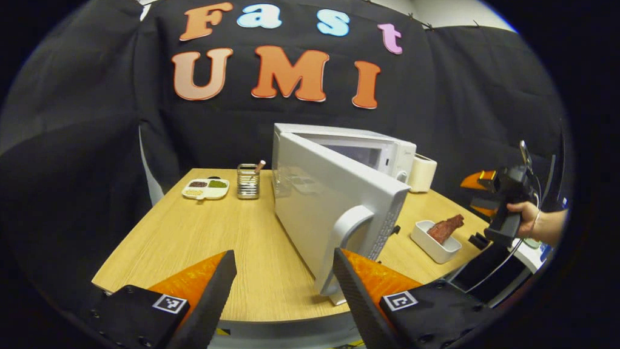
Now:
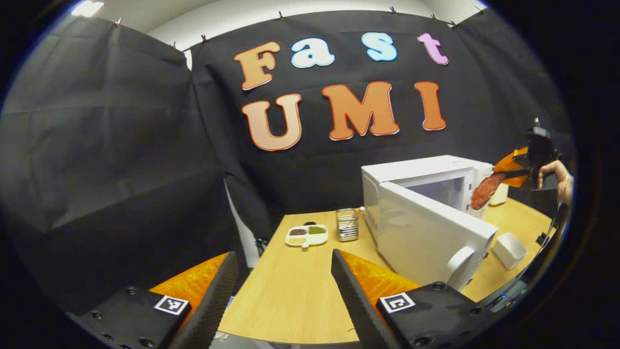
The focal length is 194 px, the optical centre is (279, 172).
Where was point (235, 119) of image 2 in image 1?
[164, 67]
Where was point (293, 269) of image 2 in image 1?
[182, 220]
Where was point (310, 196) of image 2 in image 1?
[221, 153]
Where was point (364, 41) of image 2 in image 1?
[319, 15]
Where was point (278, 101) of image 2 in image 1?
[209, 52]
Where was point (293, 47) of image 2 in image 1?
[245, 9]
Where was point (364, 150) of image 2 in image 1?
[284, 112]
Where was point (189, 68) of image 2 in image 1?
[141, 19]
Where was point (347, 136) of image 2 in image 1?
[269, 95]
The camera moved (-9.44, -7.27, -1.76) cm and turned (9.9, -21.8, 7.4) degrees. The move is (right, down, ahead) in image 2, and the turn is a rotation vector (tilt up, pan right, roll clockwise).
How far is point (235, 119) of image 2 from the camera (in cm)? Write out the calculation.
Same point in image 1: (164, 67)
Lens distortion: too large to triangulate
Depth ≈ 110.7 cm
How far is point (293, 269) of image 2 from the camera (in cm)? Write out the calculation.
Same point in image 1: (182, 220)
Lens distortion: too large to triangulate
Depth ≈ 50.2 cm
